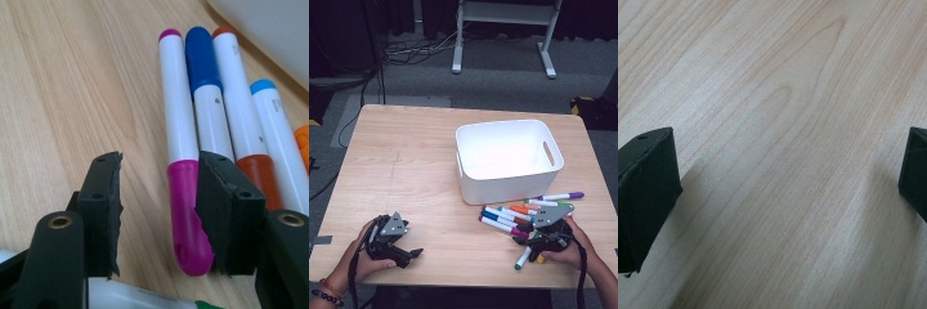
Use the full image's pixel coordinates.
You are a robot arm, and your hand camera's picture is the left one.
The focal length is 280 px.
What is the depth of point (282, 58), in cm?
15.4
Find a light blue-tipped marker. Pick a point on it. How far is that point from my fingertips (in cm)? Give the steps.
Where the fingertips would meet: at (158, 176), depth: about 11.2 cm
Light blue-tipped marker: at (281, 148), depth: about 13.1 cm
Ahead = object depth - fingertip depth = 13.1 - 11.2 = 1.9 cm
Right of the fingertips: about 6.0 cm
Down from the fingertips: about -1.1 cm
Total distance = sqrt(ahead^2 + right^2 + down^2) = sqrt(1.9^2 + 6.0^2 + (-1.1)^2) = 6.4 cm
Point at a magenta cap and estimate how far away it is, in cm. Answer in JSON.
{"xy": [183, 168], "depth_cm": 12.4}
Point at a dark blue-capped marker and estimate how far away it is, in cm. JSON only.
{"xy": [205, 90], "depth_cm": 14.4}
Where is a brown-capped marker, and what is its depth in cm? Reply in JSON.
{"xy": [242, 121], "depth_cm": 13.7}
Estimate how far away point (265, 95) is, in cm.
14.4
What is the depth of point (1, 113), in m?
0.153
